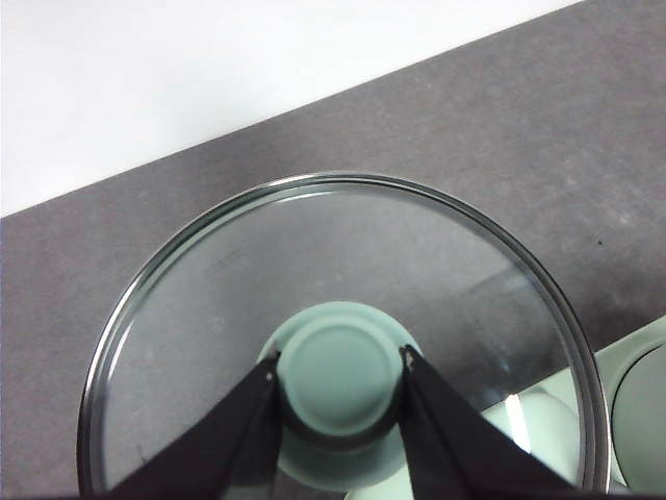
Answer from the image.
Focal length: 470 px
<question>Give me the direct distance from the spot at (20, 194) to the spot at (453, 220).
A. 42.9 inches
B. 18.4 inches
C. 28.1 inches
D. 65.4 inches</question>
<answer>B.</answer>
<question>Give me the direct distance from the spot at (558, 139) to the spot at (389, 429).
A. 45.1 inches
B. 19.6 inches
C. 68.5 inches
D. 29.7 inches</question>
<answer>B.</answer>
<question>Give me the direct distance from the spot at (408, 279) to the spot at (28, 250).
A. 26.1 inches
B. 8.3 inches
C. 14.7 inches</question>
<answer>C.</answer>
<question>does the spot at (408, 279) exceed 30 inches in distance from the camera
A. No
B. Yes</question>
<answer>A.</answer>
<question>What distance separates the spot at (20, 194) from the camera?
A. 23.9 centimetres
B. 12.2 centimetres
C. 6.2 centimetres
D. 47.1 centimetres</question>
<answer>D.</answer>
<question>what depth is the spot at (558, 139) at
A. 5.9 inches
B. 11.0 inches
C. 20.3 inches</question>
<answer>C.</answer>
